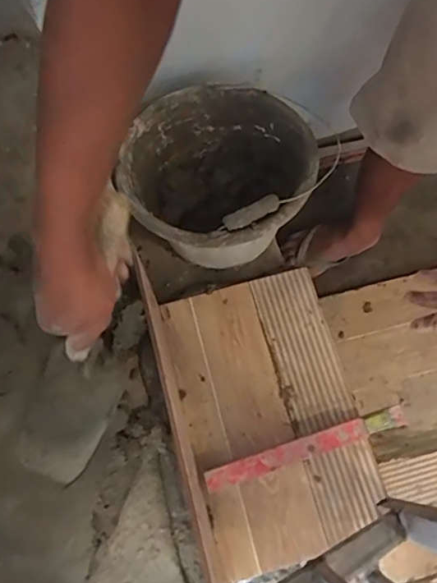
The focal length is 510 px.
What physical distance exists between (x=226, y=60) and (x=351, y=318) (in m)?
0.572

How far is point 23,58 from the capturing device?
71.5cm

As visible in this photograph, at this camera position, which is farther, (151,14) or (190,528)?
(190,528)

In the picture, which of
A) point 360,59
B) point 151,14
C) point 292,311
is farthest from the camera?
point 360,59

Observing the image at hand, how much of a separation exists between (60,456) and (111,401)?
2.93 inches

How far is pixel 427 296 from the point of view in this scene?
60.2cm

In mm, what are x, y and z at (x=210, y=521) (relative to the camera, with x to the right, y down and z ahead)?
(-10, 317, 746)

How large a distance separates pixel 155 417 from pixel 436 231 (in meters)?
0.895

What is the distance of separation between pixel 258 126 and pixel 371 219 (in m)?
0.386

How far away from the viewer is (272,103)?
770 mm

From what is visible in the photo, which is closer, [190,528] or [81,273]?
[81,273]

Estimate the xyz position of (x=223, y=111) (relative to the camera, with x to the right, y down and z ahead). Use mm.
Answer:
(8, -295, 818)

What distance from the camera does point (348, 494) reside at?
0.753 metres

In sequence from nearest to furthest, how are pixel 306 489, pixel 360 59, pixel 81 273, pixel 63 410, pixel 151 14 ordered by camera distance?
1. pixel 151 14
2. pixel 81 273
3. pixel 63 410
4. pixel 306 489
5. pixel 360 59

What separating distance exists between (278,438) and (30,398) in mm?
379

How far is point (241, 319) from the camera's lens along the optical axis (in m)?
0.825

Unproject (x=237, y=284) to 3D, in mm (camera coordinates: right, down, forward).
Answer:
(32, -13, 843)

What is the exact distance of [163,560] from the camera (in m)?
0.547

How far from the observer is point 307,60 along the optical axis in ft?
2.989

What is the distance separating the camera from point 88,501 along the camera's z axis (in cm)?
53.0

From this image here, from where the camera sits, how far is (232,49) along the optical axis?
0.831 metres

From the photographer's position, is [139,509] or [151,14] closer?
[151,14]

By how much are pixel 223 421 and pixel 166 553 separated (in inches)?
10.05
